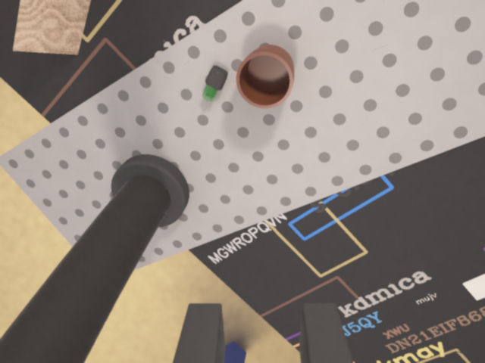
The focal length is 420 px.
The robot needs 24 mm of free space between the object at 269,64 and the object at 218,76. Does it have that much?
no
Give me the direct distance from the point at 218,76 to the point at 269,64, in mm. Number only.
50
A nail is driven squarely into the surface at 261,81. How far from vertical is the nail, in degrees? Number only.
0
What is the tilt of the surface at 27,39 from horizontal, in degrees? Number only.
57
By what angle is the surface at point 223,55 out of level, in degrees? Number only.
0
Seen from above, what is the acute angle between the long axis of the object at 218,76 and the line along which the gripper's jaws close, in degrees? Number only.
63
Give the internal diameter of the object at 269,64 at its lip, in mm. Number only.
45
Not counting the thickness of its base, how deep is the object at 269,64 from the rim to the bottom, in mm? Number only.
35
